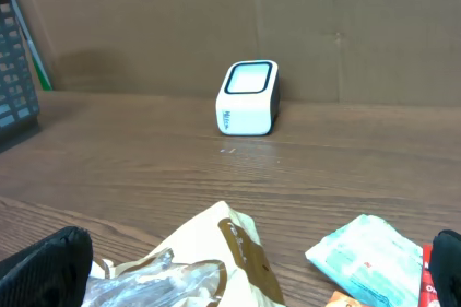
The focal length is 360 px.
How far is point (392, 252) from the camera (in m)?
0.287
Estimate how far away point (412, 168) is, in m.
0.436
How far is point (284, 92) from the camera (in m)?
0.695
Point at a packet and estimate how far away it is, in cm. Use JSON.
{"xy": [366, 256], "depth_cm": 29.0}
